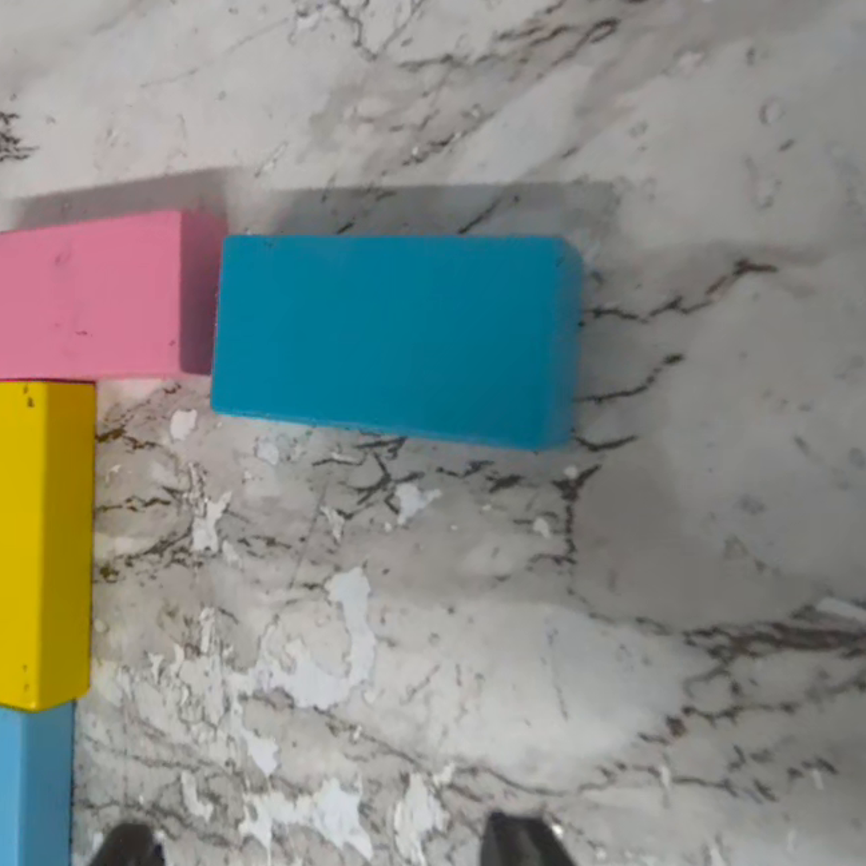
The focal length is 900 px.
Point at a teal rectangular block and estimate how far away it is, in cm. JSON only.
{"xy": [370, 332], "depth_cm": 14.2}
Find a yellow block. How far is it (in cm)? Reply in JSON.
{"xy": [15, 437], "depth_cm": 18.1}
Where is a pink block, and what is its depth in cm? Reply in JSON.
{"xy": [76, 298], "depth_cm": 17.4}
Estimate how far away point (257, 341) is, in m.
0.152
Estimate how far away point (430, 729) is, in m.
0.152
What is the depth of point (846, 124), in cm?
12.6
